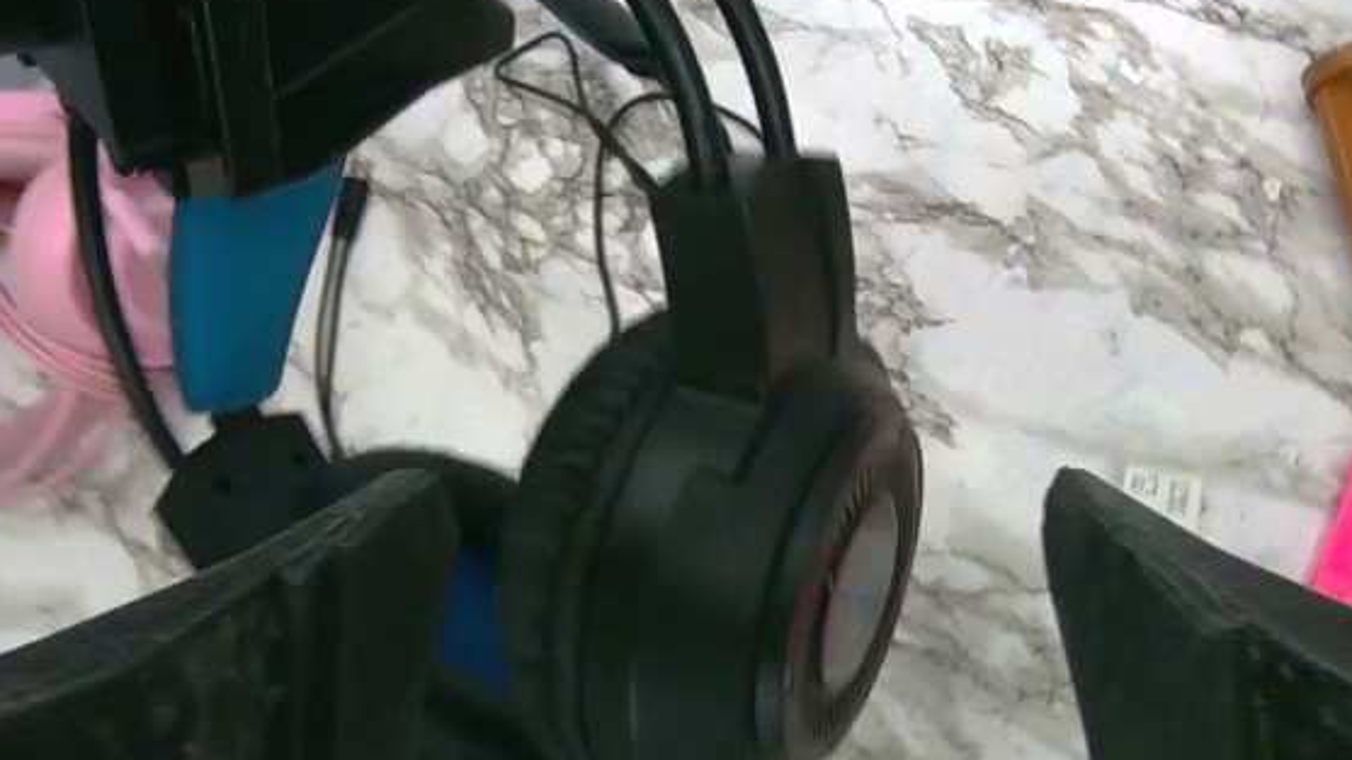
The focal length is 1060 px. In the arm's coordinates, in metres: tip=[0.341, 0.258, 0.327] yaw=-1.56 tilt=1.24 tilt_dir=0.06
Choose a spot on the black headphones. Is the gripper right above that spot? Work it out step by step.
Black headphones: at (685, 559)
Going straight down, the gripper lands at: (774, 528)
Gap right in the picture ≈ -0.014 m
Gap up in the picture ≈ -0.005 m
Picture right, in the arm's axes = (cos(yaw), sin(yaw)) = (cos(-1.56), sin(-1.56)) = (0.011, -1.000)
Picture up, in the arm's axes = (-sin(yaw), cos(yaw)) = (1.000, 0.011)
Move = gap right * picture right + gap up * picture up = -0.014 * (0.011, -1.000) + (-0.005) * (1.000, 0.011) = (-0.005, 0.014) m
Goal = tip + move = (0.341, 0.258) + (-0.005, 0.014) = (0.336, 0.272) m
Length of the move = sqrt((-0.005)^2 + 0.014^2) = 0.015 m
Lined up (within 0.02 m)? 0.015 < 0.02, so yes
